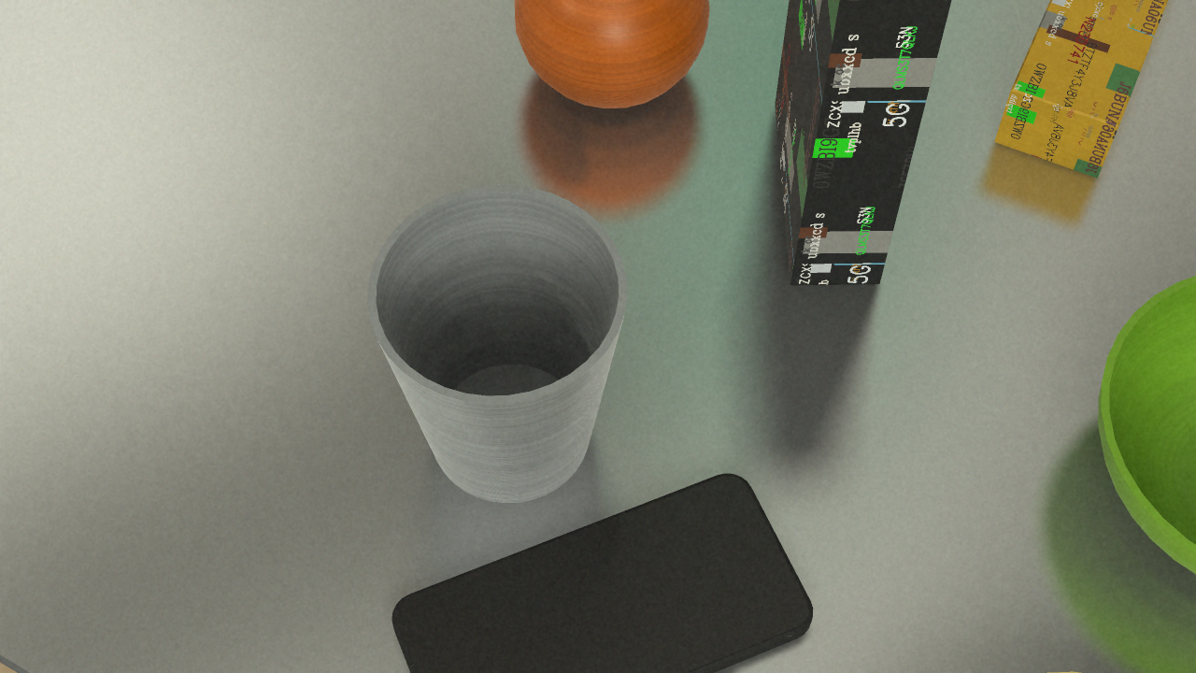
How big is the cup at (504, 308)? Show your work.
Real span ≈ 11.6 cm
Edge pixels: (448, 194), (580, 462)
Apparent span = √((580 - 448)² + (462 - 194)²) = 299 px
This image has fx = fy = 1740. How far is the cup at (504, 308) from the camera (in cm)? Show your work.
Distance = focal length · real span / apparent span = 1740 · 11.6 / 299 = 67.5 cm
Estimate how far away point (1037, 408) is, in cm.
69.3
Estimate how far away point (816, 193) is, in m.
0.667
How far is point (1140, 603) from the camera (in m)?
0.650
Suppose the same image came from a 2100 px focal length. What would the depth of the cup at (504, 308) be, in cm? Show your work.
Distance = focal length · real span / apparent span = 2100 · 11.6 / 299 = 81.5 cm
